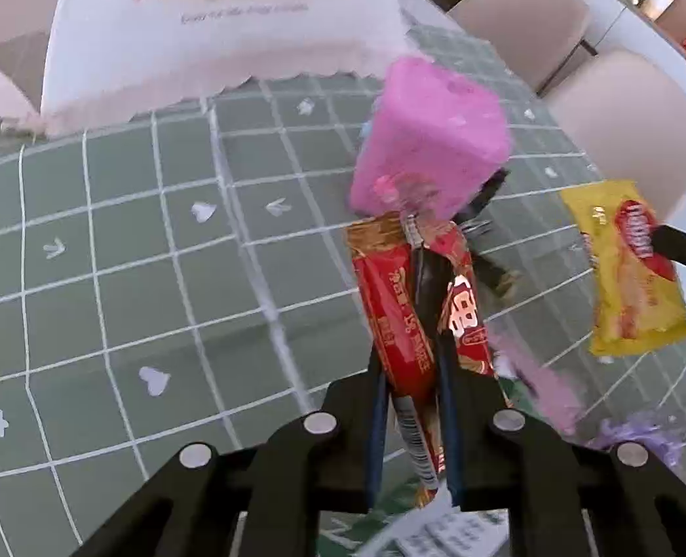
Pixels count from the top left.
> Give the depth of the pink lidded bin at x=428, y=153 relative to the camera.
Around 21.0 cm.
> Give the depth of the green checked table at x=86, y=224 relative to the camera.
Around 20.9 cm.
> Give the depth of the red snack wrapper at x=395, y=316 relative to the camera.
Around 9.9 cm.
> Give the depth of the spot at x=220, y=408 relative to the camera.
Around 18.7 cm.
> Give the depth of the pink wrapper at x=538, y=382 relative to the camera.
Around 24.4 cm.
